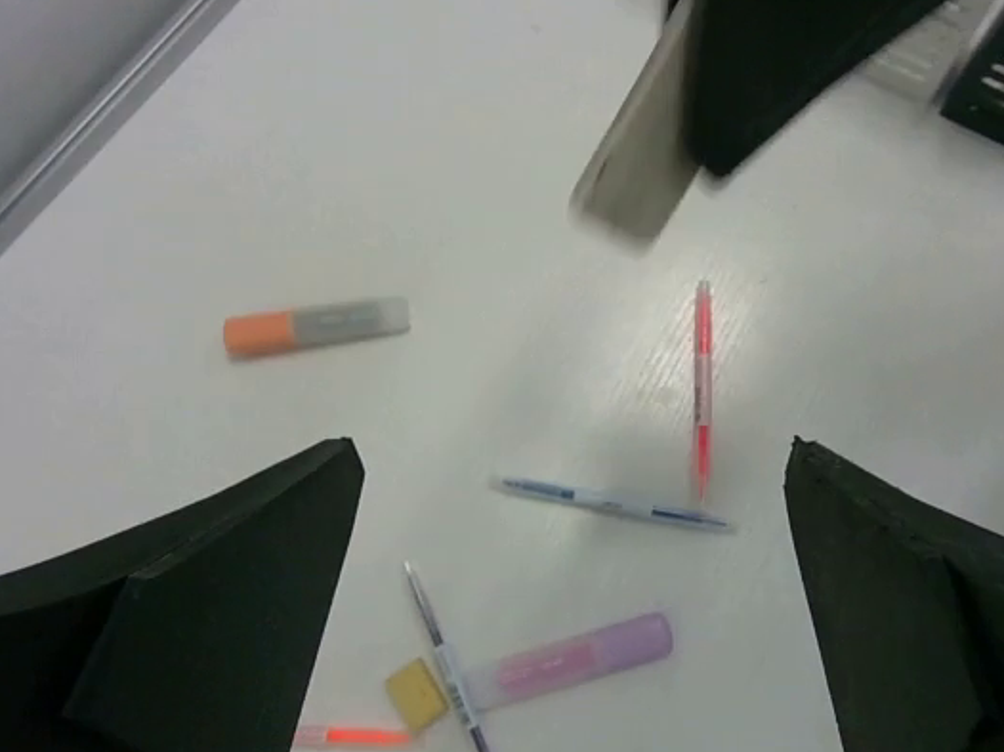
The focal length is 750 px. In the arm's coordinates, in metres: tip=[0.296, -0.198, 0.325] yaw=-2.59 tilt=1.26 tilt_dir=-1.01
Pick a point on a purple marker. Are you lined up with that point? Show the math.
Purple marker: at (623, 646)
Spot straight below the gripper: (604, 596)
Offset right in the picture ~ 0.010 m
Offset up in the picture ~ -0.027 m
Picture right, in the arm's axes = (cos(yaw), sin(yaw)) = (cos(-2.59), sin(-2.59)) = (-0.852, -0.524)
Picture up, in the arm's axes = (-sin(yaw), cos(yaw)) = (0.524, -0.852)
Move = offset right * picture right + offset up * picture up = 0.010 * (-0.852, -0.524) + (-0.027) * (0.524, -0.852) = (-0.023, 0.018) m
Target = tip + move = (0.296, -0.198) + (-0.023, 0.018) = (0.273, -0.180) m
Distance to move = sqrt((-0.023)**2 + 0.018**2) = 0.029 m
Lined up (within 0.02 m)? 0.029 >= 0.02, so no
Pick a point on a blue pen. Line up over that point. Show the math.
Blue pen: at (588, 499)
Spot straight below the gripper: (604, 596)
Offset right in the picture ~ -0.009 m
Offset up in the picture ~ 0.057 m
Picture right, in the arm's axes = (cos(yaw), sin(yaw)) = (cos(-2.59), sin(-2.59)) = (-0.852, -0.524)
Picture up, in the arm's axes = (-sin(yaw), cos(yaw)) = (0.524, -0.852)
Move = offset right * picture right + offset up * picture up = -0.009 * (-0.852, -0.524) + 0.057 * (0.524, -0.852) = (0.038, -0.044) m
Target = tip + move = (0.296, -0.198) + (0.038, -0.044) = (0.334, -0.242) m
Distance to move = sqrt(0.038**2 + (-0.044)**2) = 0.058 m
Lined up before moving (within 0.02 m)? 0.058 >= 0.02, so no
